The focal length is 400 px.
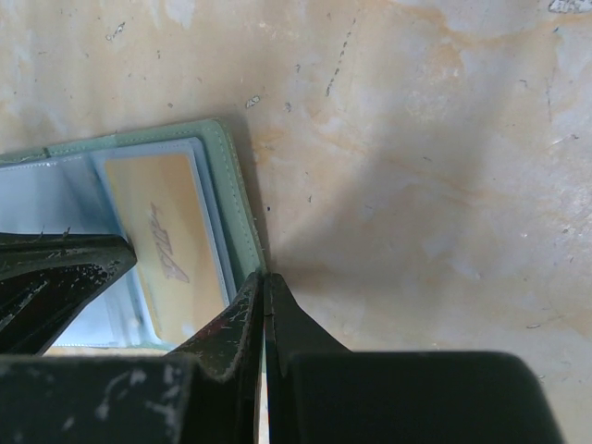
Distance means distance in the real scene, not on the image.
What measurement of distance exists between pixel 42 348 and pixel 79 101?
0.336 ft

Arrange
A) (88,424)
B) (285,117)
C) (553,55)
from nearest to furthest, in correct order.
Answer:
(88,424), (553,55), (285,117)

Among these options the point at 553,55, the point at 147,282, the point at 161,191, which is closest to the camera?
the point at 553,55

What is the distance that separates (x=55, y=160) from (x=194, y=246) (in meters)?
0.08

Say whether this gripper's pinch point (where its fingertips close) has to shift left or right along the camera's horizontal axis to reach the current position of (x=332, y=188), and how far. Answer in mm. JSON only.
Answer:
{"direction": "right", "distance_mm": 22}

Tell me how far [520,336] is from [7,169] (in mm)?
228

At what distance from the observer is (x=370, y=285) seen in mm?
135

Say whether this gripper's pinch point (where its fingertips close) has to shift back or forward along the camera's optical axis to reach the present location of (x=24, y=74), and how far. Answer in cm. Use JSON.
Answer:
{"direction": "forward", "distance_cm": 2.4}

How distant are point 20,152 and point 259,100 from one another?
141 mm

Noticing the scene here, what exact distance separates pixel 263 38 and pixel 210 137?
0.04 metres

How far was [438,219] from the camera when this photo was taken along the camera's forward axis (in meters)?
0.12

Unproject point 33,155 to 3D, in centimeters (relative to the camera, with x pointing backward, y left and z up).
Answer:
(-18.7, 12.7, 3.2)

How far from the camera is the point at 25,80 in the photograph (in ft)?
0.57

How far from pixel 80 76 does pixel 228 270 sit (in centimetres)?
10.1

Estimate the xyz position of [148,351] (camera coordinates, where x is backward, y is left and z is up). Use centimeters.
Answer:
(-18.9, 7.2, -6.2)

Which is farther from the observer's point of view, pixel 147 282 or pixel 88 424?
pixel 147 282

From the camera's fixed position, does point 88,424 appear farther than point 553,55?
No

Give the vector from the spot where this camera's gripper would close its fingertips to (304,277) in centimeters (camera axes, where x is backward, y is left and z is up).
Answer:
(0.3, -1.4, 0.1)

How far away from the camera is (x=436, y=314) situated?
0.13 meters

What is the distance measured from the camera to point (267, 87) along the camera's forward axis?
127 millimetres

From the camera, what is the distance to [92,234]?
0.17 metres

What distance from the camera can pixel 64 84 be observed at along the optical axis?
0.17 meters

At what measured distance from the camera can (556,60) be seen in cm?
9.5

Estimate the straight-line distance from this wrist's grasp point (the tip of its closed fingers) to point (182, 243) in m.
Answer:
0.04

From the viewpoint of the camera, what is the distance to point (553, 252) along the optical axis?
109 millimetres

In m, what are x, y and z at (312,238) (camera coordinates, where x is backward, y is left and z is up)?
(-0.138, -0.005, -0.006)
